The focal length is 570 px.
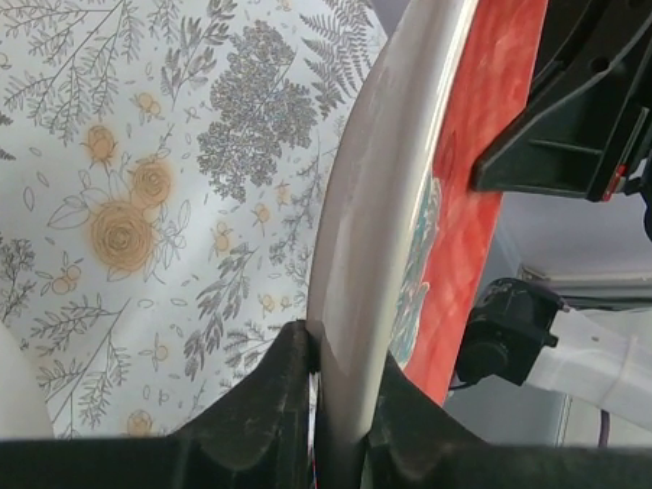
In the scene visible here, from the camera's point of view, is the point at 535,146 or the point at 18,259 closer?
the point at 535,146

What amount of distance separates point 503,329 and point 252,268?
219 millimetres

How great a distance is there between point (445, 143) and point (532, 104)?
0.188ft

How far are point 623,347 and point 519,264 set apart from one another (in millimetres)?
380

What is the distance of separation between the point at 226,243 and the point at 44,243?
0.129 metres

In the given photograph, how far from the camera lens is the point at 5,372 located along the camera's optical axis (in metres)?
0.150

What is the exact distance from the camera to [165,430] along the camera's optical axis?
0.357 metres

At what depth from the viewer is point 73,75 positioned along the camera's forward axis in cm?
33.0

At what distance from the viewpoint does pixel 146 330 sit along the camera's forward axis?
1.156 feet

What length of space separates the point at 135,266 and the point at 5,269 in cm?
7.5

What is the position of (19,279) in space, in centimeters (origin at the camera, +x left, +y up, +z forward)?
(16.0, -1.9, 29.7)

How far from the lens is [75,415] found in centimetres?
31.3

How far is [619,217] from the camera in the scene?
72.9 cm

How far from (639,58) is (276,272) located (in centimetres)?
28.3

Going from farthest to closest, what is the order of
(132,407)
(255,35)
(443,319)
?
(255,35)
(132,407)
(443,319)

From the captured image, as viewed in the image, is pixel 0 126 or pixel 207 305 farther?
pixel 207 305

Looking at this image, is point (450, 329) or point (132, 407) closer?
point (450, 329)

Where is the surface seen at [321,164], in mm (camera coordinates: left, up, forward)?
(3, 69, 499)

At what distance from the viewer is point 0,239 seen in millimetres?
292

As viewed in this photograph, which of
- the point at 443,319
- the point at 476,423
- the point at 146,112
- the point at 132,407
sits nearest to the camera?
the point at 443,319

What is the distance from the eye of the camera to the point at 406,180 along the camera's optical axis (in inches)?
3.45

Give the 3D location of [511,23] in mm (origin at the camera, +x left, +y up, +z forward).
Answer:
(-69, 81, 211)

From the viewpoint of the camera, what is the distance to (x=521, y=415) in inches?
29.01
